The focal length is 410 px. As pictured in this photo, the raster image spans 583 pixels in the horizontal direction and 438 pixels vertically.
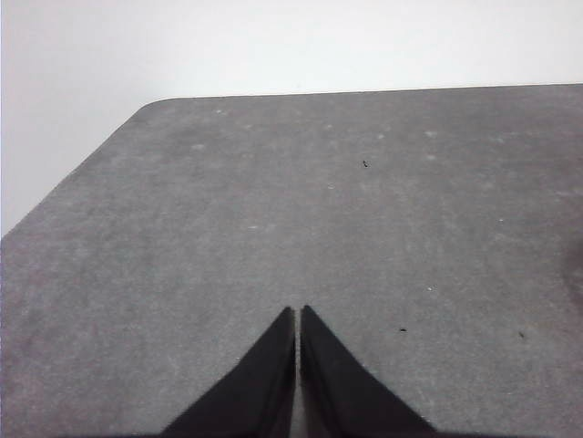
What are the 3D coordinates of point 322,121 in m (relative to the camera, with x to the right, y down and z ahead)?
(0.034, -0.139, 0.590)

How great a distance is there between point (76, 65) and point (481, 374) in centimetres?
71.3

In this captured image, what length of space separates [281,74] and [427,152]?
1.002 feet

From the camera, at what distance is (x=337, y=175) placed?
17.69 inches

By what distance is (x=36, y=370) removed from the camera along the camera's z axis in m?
0.25

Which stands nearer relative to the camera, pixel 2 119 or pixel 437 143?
pixel 437 143

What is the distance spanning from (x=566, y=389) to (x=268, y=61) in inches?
23.25

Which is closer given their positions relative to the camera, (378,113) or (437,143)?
(437,143)

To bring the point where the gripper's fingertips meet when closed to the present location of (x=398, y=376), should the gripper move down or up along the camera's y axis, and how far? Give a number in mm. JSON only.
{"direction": "down", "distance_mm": 61}

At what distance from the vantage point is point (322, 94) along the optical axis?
0.69 meters

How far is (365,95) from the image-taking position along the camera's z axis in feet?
2.22

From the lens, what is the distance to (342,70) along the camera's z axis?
673 millimetres

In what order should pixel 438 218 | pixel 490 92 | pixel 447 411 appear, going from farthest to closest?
pixel 490 92 → pixel 438 218 → pixel 447 411

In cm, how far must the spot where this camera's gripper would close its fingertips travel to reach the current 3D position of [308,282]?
18.7

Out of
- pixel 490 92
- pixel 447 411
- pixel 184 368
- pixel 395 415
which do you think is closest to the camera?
pixel 395 415

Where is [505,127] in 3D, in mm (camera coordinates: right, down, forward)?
(268, -120, 540)

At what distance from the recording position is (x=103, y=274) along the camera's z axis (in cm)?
32.6

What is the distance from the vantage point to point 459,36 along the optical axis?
0.64 m

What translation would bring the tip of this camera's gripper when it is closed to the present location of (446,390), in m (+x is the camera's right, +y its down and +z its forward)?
(0.082, 0.065, 0.108)

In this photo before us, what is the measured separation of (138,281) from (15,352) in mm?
87

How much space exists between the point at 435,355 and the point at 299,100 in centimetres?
50.9

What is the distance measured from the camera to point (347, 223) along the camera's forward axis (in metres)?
0.37

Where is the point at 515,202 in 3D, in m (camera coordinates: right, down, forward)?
(0.203, -0.016, 0.390)

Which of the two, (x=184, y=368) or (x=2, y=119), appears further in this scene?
(x=2, y=119)

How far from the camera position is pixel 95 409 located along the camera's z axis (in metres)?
0.23

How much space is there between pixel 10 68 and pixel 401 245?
68.9 centimetres

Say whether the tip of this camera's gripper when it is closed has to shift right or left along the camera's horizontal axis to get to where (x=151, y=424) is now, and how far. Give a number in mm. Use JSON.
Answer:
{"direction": "left", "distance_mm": 79}
